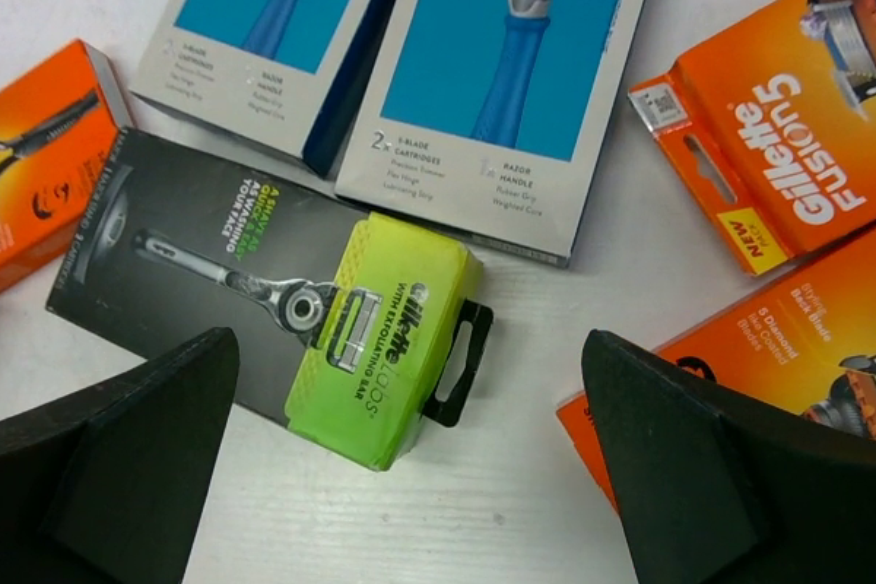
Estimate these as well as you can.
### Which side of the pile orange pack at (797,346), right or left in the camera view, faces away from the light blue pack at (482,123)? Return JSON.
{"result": "right"}

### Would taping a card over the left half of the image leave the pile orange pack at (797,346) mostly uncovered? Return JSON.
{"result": "yes"}

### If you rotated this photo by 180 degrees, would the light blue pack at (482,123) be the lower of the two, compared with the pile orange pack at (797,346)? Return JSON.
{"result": "yes"}

